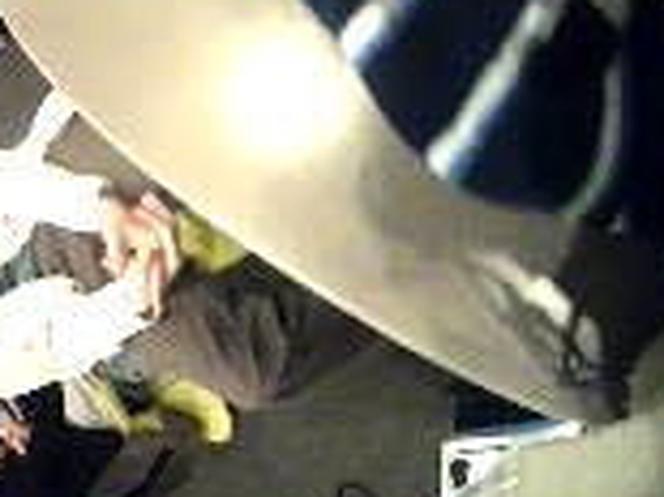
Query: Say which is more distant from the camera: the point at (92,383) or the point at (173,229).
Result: The point at (92,383).
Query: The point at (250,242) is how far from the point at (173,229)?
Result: Approx. 297 mm.
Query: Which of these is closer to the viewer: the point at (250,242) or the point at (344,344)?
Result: The point at (250,242).
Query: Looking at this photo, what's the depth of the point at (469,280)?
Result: Approx. 93 mm.
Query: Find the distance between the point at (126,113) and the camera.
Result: Approx. 100 mm.
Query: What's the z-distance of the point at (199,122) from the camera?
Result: Approx. 95 mm.
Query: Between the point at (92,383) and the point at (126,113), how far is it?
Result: Approx. 1198 mm.
